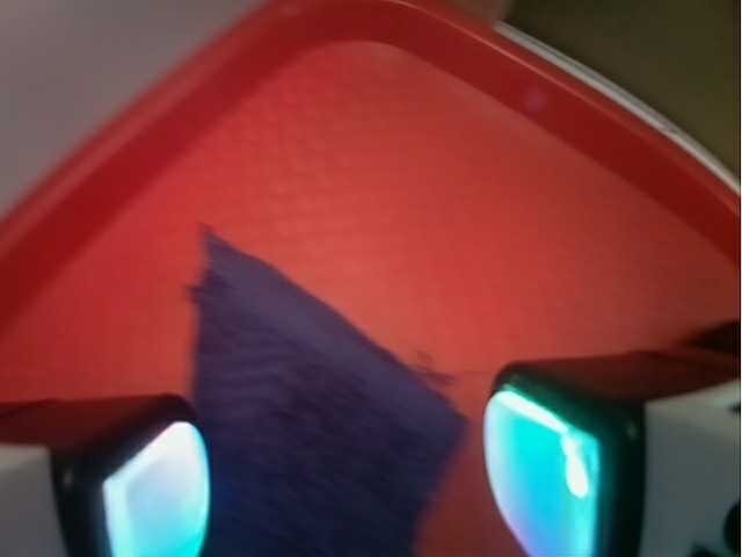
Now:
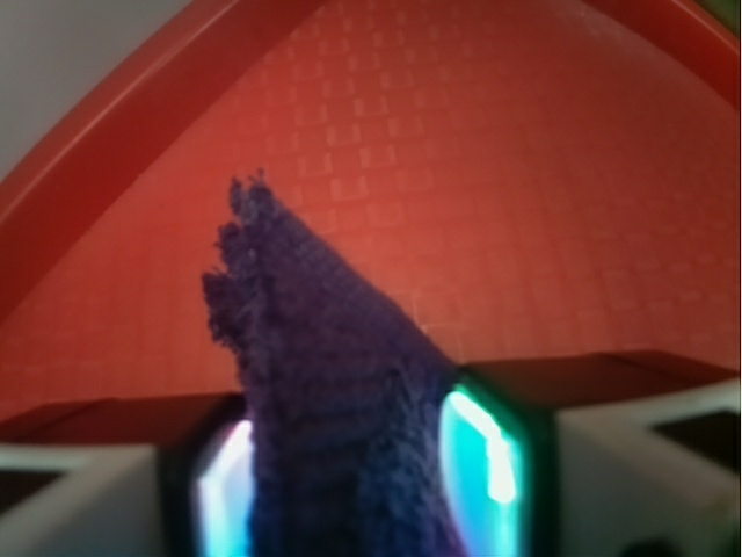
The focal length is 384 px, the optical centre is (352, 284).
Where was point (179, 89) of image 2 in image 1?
[155, 147]
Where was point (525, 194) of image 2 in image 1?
[419, 232]
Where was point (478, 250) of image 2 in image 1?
[384, 273]
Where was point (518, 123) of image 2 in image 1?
[415, 180]
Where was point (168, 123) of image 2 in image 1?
[145, 172]
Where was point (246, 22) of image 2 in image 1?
[209, 95]
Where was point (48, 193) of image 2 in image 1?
[47, 227]
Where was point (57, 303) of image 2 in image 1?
[51, 317]
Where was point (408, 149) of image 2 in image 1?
[334, 198]
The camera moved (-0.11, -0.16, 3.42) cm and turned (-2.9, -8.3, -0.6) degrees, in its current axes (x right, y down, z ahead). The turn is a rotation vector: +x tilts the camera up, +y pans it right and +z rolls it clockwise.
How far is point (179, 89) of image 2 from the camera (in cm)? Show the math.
In image 1: (155, 147)
Lens distortion: small
With the camera's turn undone = (155, 147) rotated by (2.9, 8.3, 0.6) degrees = (219, 132)
Shift in y = 132 - 89 = 43 px
Pixels from centre = 132 - 284 = -152 px
Depth = (focal length * move down - pixels from centre * move ahead) / shift = (384 * (-0.16) - (-152) * 3.42) / 43 = (-61.44 - (-519.84)) / 43 = 458.4 / 43 = 10.7 cm
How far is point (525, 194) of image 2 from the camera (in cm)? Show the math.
In image 1: (419, 232)
Lens distortion: small
With the camera's turn undone = (419, 232) rotated by (2.9, 8.3, 0.6) degrees = (480, 211)
Shift in x = 480 - 525 = -45 px
Pixels from centre = 480 - 352 = 128 px
Depth = (focal length * move right - pixels from centre * move ahead) / shift = (384 * (-0.11) - 128 * 3.42) / (-45) = (-42.24 - 437.76) / (-45) = -480 / (-45) = 10.7 cm
